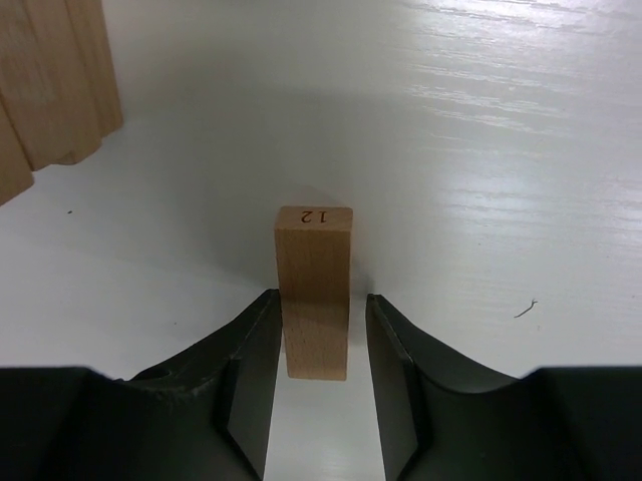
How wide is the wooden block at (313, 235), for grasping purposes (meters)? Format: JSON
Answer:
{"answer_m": 0.024}
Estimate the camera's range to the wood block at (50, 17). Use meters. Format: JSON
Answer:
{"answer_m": 0.088}
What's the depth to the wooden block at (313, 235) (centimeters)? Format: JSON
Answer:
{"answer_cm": 12.2}
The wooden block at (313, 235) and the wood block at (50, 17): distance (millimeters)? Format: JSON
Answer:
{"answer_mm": 83}
